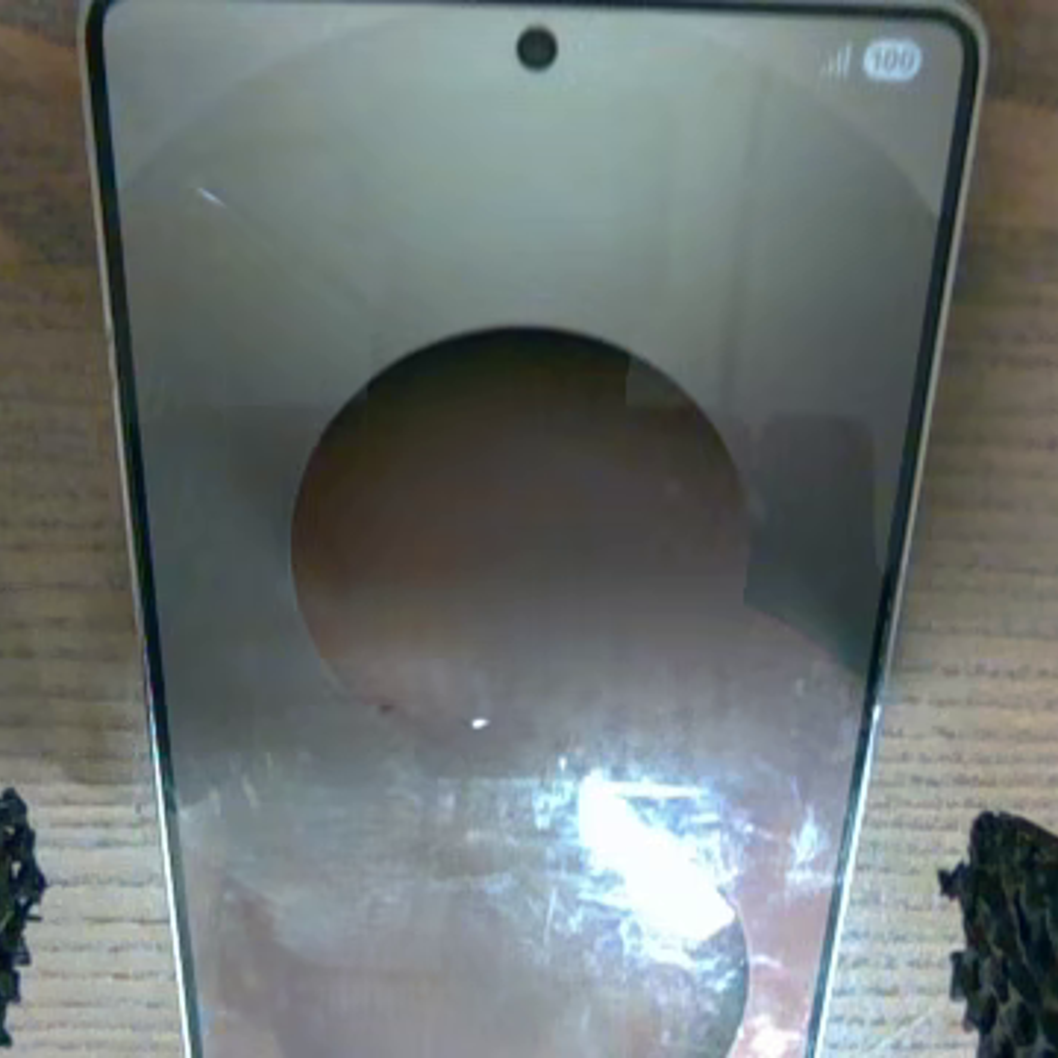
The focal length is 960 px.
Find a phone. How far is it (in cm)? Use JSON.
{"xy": [530, 245], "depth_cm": 8.6}
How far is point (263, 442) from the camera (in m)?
0.09
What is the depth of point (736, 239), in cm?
8.7
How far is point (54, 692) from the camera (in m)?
0.11
